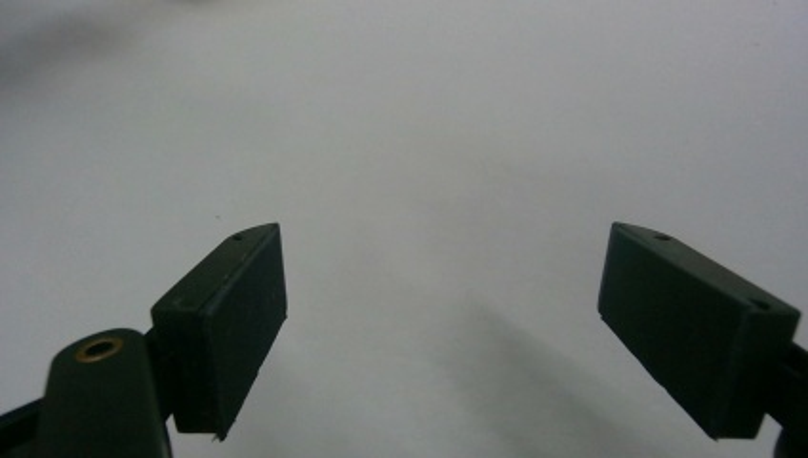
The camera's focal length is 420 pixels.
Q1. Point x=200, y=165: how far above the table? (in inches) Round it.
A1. Its height is 0 inches.

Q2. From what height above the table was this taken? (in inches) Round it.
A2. It's 5 inches up.

